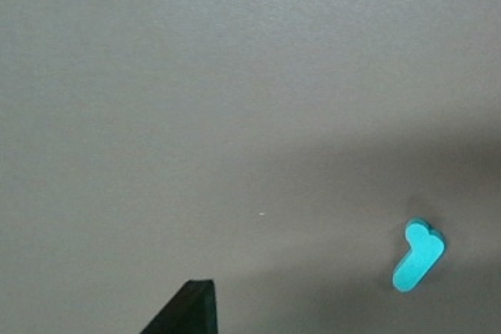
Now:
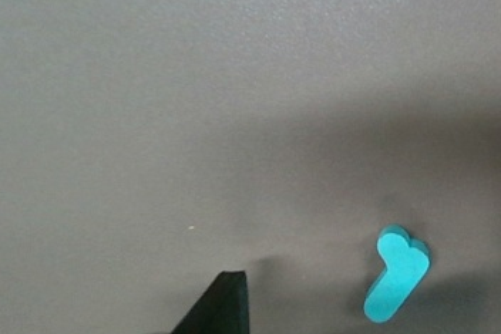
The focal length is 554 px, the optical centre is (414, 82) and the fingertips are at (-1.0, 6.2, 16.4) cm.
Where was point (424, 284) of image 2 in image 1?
[440, 263]
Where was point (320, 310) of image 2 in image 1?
[357, 282]
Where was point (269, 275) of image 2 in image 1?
[314, 256]
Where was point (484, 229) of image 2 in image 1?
[488, 223]
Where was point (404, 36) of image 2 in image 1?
[431, 76]
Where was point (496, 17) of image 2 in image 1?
out of view
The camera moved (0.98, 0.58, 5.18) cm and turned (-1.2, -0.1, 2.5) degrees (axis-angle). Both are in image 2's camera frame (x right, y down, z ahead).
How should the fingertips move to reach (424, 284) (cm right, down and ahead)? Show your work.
Same point in image 1: (440, 263)
Lens distortion: small
Corrected for the turn = (440, 263) rotated by (1.2, 0.1, -2.5) degrees = (448, 249)
Parallax in y = 249 − 284 = -35 px
Pixels from centre = 249 − 82 = 167 px
Depth = (focal length × move down − pixels from centre × move ahead) / parallax = (554 × 0.58 − 167 × 5.18) / (-35) = (321.32 − 865.06) / (-35) = -543.74 / (-35) = 15.5 cm
Right of the camera = (x − centre x) × depth / focal length = (424 − 414) × 15.5 / 554 = 0.3 cm
Down from the camera = (y − centre y) × depth / focal length = (284 − 82) × 15.5 / 554 = 5.7 cm
From the fingertips = (right, down, depth) − fingertips = (0.3, 5.7, 15.5) − (-1.0, 6.2, 16.4) = (1.3, -0.5, -0.9) cm
Between the fingers? yes
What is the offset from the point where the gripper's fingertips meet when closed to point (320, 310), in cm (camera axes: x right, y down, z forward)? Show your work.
Same point in image 1: (357, 282)
Lens distortion: small
Corrected for the turn = (357, 282) rotated by (1.2, 0.1, -2.5) degrees = (367, 271)
Parallax in x = 367 − 320 = 47 px
Pixels from centre = 367 − 414 = -47 px
Depth = (focal length × move right − pixels from centre × move ahead) / parallax = (554 × 0.98 − (-47) × 5.18) / 47 = (542.92 − (-243.46)) / 47 = 786.38 / 47 = 16.7 cm
Right of the camera = (x − centre x) × depth / focal length = (320 − 414) × 16.7 / 554 = -2.8 cm
Down from the camera = (y − centre y) × depth / focal length = (310 − 82) × 16.7 / 554 = 6.9 cm
From the fingertips = (right, down, depth) − fingertips = (-2.8, 6.9, 16.7) − (-1.0, 6.2, 16.4) = (-1.8, 0.7, 0.3) cm
Between the fingers? yes
